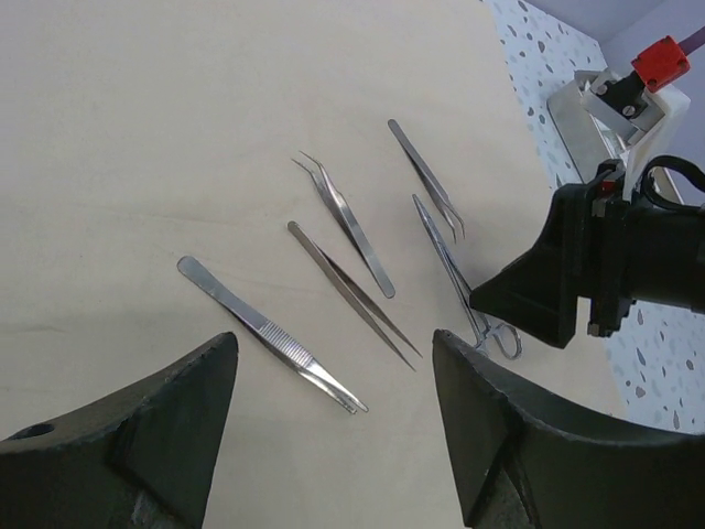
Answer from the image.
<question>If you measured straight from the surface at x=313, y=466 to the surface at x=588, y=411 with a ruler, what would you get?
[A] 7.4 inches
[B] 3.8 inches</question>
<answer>[A] 7.4 inches</answer>
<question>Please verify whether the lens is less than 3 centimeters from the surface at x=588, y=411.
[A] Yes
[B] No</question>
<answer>[B] No</answer>
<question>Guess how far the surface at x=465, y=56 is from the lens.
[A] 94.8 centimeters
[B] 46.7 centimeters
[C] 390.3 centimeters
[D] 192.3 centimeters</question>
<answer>[B] 46.7 centimeters</answer>
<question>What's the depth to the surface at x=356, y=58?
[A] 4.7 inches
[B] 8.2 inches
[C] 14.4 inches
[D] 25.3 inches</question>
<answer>[C] 14.4 inches</answer>
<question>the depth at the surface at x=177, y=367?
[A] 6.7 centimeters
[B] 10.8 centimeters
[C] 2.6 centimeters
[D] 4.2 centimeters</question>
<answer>[B] 10.8 centimeters</answer>
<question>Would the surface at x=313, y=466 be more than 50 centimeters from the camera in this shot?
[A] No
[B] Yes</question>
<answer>[A] No</answer>
